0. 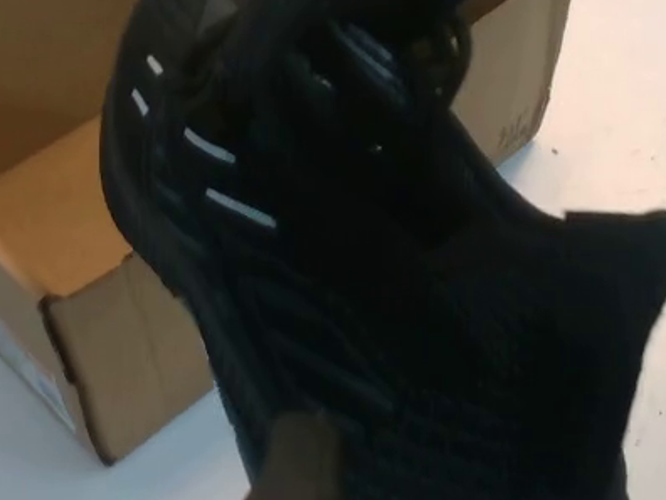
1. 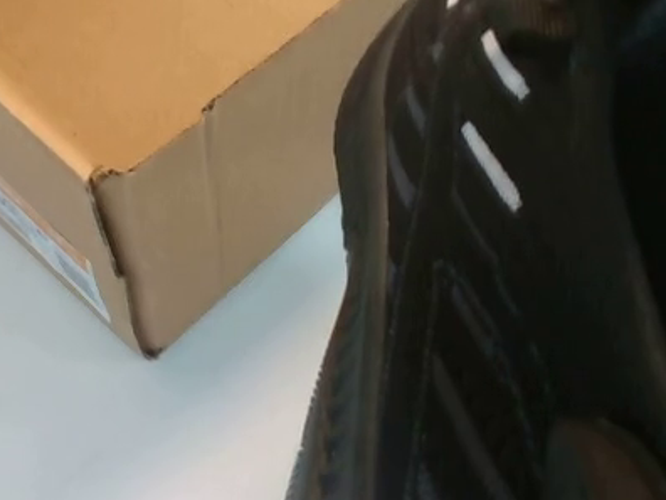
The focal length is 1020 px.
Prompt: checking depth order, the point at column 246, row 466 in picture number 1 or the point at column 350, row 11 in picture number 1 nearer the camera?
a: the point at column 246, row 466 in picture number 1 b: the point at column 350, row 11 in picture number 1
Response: b

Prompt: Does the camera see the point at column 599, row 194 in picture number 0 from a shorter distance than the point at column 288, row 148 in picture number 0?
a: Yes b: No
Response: b

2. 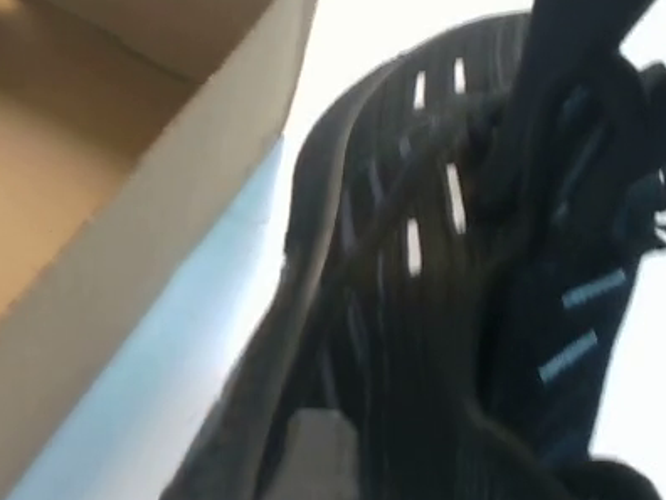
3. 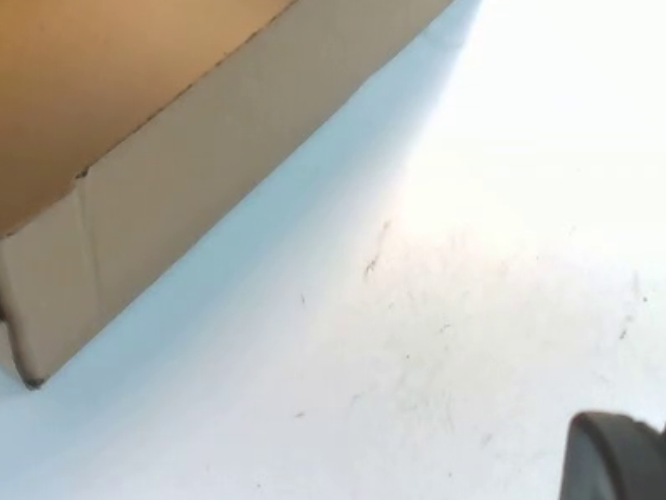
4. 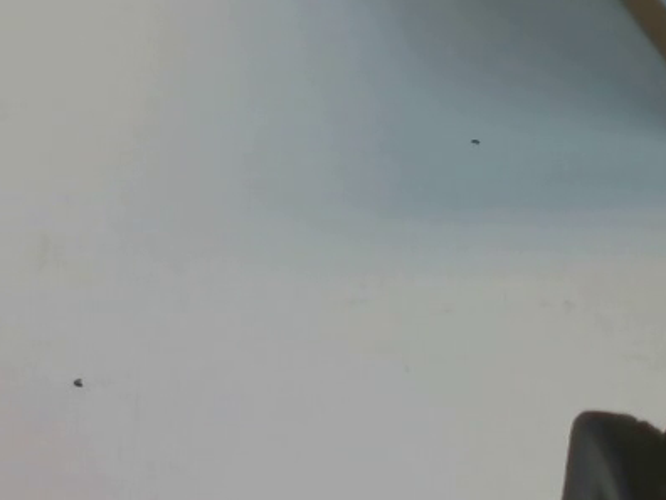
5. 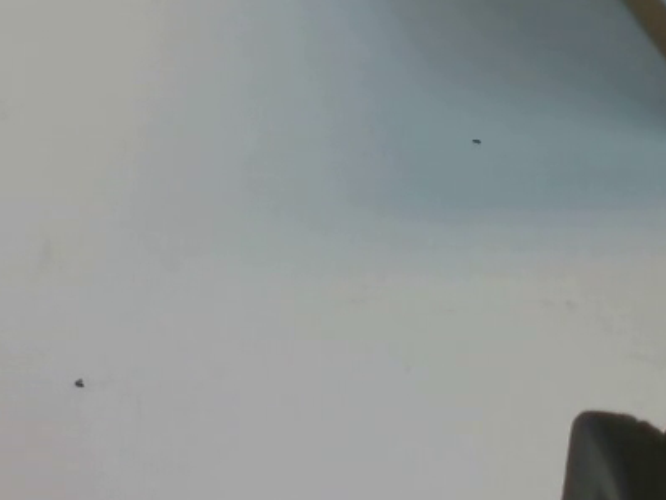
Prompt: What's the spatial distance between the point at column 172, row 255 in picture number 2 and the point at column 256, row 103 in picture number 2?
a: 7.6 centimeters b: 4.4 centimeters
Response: a

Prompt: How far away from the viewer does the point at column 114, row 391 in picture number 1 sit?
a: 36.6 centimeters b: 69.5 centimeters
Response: a

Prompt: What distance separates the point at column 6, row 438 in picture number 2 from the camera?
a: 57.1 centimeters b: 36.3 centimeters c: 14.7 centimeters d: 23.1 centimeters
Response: b

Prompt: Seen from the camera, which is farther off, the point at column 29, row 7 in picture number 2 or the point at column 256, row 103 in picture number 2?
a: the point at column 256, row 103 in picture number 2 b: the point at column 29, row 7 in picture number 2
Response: b

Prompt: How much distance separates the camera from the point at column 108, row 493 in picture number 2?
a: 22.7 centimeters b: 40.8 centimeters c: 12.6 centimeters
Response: b

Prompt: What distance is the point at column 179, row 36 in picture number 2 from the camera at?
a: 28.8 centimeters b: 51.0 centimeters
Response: b

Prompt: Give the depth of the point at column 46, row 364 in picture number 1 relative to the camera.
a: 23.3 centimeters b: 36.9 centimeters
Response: b

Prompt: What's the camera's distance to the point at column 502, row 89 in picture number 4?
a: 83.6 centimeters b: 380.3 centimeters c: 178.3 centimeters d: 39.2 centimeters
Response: d

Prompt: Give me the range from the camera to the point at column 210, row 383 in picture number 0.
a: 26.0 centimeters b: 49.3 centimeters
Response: b

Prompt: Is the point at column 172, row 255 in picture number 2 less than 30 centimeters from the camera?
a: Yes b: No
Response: b

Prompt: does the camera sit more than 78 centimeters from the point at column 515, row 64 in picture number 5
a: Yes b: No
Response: b

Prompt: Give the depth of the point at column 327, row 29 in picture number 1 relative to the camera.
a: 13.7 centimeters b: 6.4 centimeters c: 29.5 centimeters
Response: c

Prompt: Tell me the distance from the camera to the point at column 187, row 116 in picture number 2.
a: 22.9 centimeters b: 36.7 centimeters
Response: b

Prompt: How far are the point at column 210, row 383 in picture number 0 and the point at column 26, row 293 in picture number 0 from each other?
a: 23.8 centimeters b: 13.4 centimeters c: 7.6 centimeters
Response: b

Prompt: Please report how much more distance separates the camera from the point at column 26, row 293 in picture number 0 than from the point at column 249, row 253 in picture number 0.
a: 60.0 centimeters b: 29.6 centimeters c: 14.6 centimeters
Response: c

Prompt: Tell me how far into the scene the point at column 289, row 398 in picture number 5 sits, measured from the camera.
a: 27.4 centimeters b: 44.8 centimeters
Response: a

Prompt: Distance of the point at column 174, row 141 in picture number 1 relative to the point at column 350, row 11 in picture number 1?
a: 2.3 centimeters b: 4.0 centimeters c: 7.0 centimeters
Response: c

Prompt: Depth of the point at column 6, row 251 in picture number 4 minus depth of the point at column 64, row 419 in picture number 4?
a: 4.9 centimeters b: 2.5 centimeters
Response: a

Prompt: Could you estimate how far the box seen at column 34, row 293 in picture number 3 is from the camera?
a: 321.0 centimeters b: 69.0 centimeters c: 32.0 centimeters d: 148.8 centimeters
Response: c

